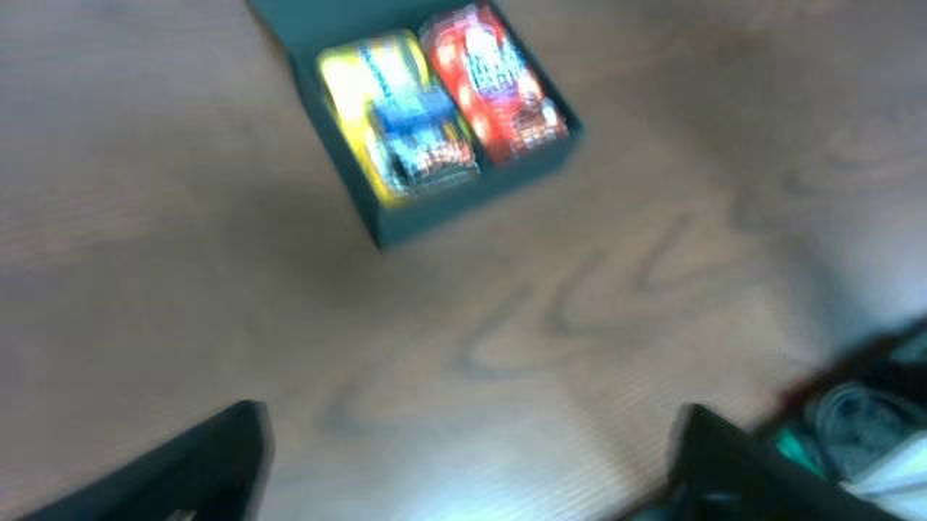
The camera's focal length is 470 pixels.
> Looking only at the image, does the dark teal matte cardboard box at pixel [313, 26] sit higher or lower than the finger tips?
higher
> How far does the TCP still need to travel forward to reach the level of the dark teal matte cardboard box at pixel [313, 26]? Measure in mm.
~383 millimeters
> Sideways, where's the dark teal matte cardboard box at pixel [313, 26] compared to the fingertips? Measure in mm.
left: 133 millimeters
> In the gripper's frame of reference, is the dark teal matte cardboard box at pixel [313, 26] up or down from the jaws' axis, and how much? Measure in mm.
up: 77 millimeters
